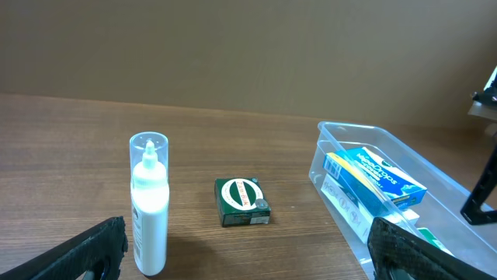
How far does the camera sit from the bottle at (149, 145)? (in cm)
I'd say 20.0cm.
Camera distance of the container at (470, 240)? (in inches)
Maybe 11.4in.
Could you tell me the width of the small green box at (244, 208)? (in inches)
I'd say 2.5in.
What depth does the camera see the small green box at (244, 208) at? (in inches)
Roughly 12.3in from the viewpoint.
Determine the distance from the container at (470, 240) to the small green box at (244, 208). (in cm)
Looks like 26.7cm.
